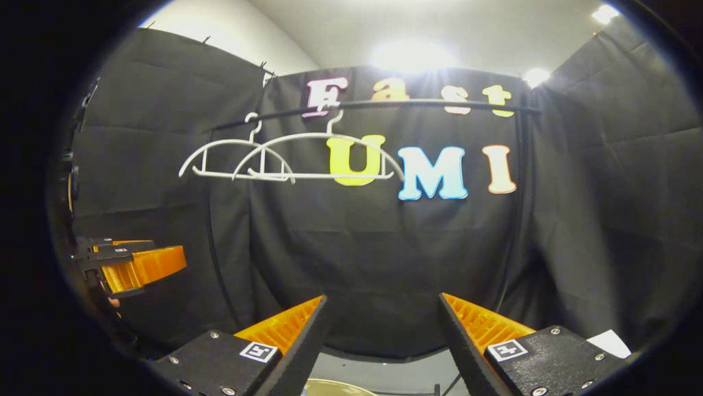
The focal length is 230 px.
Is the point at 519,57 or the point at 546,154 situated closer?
the point at 546,154

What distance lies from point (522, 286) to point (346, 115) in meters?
1.484

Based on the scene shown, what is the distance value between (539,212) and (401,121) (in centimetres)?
89.4

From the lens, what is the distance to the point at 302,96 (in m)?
1.204

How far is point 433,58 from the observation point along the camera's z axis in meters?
2.239

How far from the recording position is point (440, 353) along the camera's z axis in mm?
934

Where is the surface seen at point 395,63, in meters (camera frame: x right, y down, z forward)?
(0.248, -0.989, 1.151)

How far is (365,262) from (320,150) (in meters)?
0.705

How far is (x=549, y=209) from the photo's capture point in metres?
0.692

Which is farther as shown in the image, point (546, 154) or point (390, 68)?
point (390, 68)

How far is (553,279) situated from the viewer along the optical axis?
1.761 feet

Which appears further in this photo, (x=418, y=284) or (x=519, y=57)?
(x=519, y=57)

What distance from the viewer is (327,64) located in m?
2.621

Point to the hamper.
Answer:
(325, 395)

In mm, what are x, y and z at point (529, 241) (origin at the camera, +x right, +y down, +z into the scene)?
(857, 247, 793)

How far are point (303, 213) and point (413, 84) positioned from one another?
102.4 cm

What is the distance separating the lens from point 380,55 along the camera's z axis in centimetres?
233.0

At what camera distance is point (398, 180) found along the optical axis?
103.4 cm
